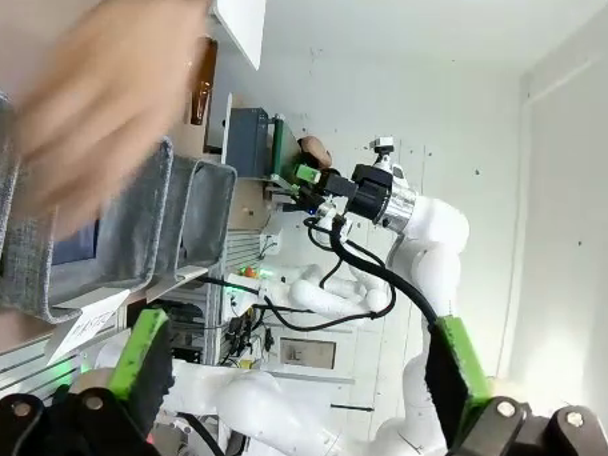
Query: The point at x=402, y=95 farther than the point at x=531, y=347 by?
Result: About 0.62 metres further away.
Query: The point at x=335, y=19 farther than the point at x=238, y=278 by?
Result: About 0.98 metres further away.
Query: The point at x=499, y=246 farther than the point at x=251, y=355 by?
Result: About 1.20 metres further away.
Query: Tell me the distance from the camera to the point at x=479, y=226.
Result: Around 3.79 metres.
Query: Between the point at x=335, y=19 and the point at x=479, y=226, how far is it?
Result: That's roughly 1.98 metres.
